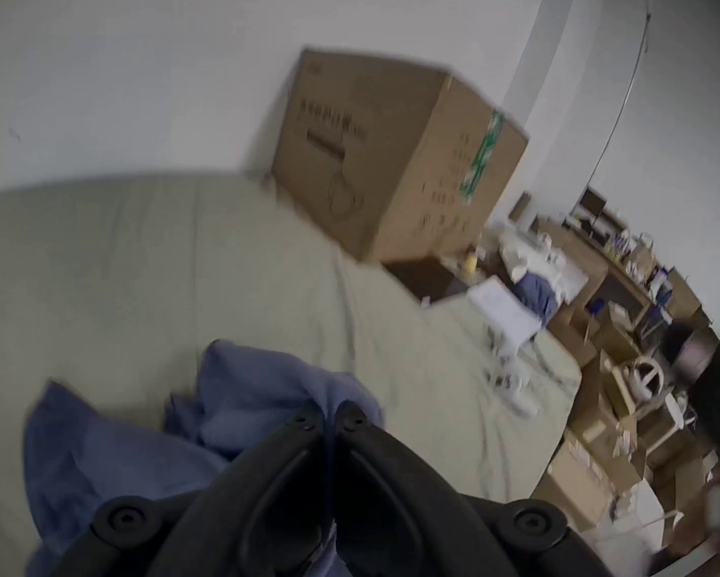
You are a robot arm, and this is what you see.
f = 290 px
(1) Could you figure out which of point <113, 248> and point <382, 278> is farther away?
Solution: Point <382, 278>
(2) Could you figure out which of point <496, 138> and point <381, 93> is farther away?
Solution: Point <496, 138>
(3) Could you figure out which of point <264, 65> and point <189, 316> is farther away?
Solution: Point <264, 65>
